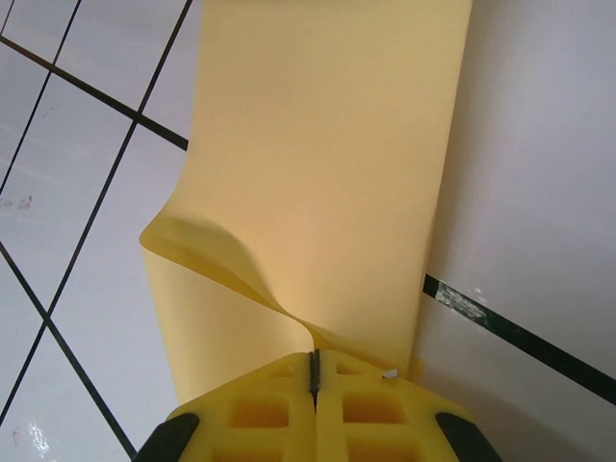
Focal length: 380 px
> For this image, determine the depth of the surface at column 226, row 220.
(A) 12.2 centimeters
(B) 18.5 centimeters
(A) 12.2 centimeters
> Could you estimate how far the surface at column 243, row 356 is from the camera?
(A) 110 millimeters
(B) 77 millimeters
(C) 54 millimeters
(A) 110 millimeters
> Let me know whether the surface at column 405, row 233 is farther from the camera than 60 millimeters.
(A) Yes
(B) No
(A) Yes
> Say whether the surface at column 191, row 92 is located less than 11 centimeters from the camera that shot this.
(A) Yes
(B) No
(B) No
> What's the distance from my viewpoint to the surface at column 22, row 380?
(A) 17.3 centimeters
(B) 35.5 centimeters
(A) 17.3 centimeters
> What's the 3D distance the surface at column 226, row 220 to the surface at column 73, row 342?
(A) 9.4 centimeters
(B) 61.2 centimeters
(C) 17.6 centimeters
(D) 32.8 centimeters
(A) 9.4 centimeters
